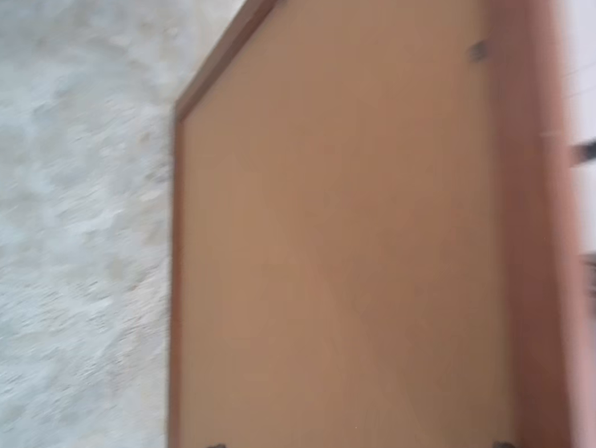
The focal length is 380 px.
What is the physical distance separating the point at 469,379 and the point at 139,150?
340 millimetres

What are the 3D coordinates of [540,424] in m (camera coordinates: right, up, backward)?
(0.057, -0.044, -0.080)

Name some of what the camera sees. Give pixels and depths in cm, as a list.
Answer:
- brown backing board (351,236): 15.4 cm

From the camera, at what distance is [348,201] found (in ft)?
0.518

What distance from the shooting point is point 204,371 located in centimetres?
28.8

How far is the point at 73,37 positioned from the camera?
35.7cm

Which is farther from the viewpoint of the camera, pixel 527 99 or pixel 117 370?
pixel 117 370

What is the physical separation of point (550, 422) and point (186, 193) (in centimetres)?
32.5

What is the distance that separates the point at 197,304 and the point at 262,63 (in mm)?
172

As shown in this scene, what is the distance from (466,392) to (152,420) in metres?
0.313

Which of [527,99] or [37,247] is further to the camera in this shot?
[37,247]

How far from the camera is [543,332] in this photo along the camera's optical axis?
0.082m

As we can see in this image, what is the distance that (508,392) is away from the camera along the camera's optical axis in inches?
3.50

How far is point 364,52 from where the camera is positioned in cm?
15.7

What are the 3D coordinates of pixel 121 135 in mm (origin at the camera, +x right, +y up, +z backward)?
(-147, 70, -364)

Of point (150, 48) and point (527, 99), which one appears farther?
point (150, 48)

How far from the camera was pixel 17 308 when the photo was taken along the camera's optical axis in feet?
1.029

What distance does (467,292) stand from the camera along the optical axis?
103 millimetres
